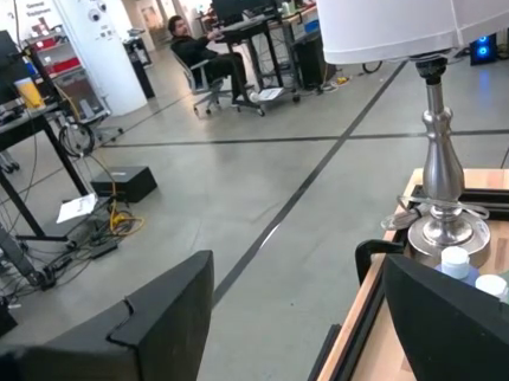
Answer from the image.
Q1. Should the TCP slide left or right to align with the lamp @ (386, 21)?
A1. right

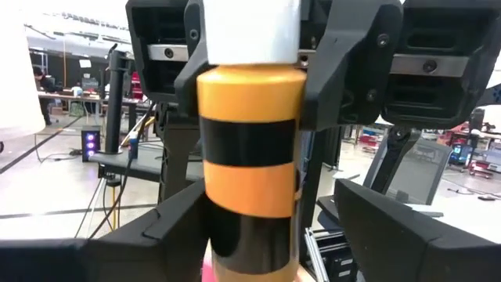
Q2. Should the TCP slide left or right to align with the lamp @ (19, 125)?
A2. left

